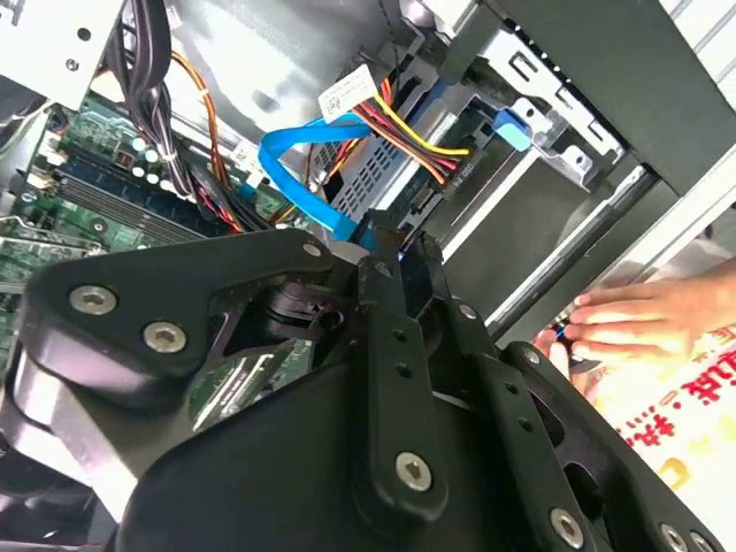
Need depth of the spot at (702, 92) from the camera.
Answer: approx. 0.175 m
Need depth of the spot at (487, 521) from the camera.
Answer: approx. 0.069 m
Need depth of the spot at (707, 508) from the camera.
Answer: approx. 0.518 m
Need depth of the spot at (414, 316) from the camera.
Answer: approx. 0.131 m
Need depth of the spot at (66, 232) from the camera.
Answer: approx. 0.308 m
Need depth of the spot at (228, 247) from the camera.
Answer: approx. 0.096 m
